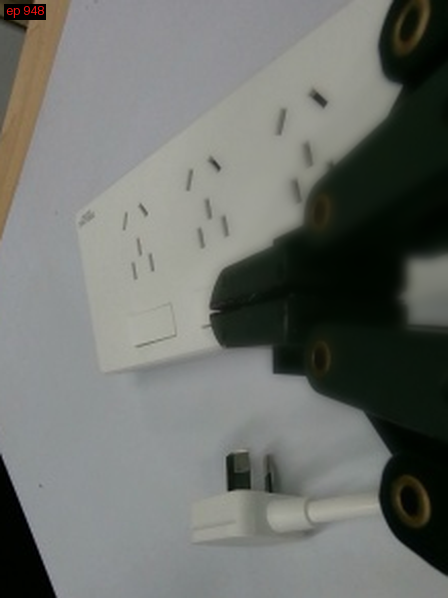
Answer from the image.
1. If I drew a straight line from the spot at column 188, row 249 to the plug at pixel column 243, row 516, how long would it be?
About 10.1 cm, straight-line.
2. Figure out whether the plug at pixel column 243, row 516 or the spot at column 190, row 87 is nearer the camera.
The plug at pixel column 243, row 516 is closer.
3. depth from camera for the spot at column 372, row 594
The depth is 14.9 cm.
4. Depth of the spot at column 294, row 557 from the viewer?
I'd say 17.2 cm.
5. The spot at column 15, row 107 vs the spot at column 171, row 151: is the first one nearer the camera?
no
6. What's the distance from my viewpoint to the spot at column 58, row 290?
I'd say 30.0 cm.
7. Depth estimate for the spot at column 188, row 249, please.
The camera is 17.8 cm from the spot at column 188, row 249.
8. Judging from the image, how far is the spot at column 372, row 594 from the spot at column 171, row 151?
approx 18.3 cm
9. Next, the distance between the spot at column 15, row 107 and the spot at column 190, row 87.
Close to 24.1 cm.
